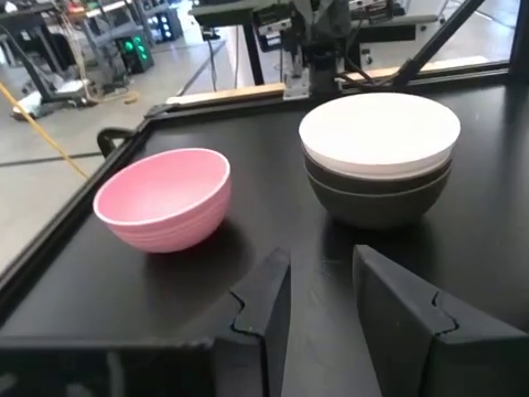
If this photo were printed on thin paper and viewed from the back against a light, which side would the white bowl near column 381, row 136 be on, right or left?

Left.

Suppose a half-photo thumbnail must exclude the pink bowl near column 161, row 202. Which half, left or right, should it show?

Right.

